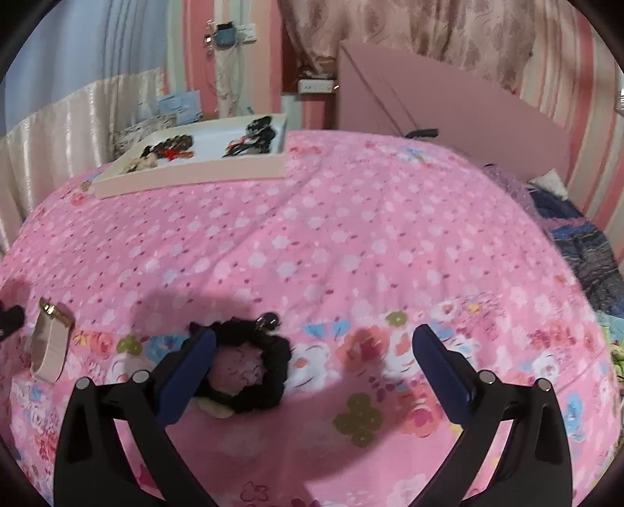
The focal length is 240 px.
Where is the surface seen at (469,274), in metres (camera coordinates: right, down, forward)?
(0.143, 0.018, 0.186)

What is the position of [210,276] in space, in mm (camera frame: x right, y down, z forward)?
(-82, 17, 181)

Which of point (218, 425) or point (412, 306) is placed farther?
point (412, 306)

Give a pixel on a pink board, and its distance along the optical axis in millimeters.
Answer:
(449, 113), 866 millimeters

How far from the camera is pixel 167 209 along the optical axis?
250 mm

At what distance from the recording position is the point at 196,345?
86mm

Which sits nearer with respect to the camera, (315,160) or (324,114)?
(315,160)

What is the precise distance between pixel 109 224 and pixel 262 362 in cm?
28.1

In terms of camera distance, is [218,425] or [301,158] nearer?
[218,425]

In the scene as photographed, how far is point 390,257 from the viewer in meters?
0.200

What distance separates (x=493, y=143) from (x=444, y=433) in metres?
1.463

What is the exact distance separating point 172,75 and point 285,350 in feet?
4.043

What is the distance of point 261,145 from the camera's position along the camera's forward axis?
33.2 centimetres

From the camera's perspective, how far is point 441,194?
0.281m

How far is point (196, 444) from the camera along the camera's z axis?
0.091m

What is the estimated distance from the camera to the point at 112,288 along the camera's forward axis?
6.42 inches

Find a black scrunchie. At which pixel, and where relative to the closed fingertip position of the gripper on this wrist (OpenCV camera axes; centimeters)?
(254, 367), offset (-3.7, 3.1, 0.3)

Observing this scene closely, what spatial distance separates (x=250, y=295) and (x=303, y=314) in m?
0.042

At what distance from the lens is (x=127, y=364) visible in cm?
11.8
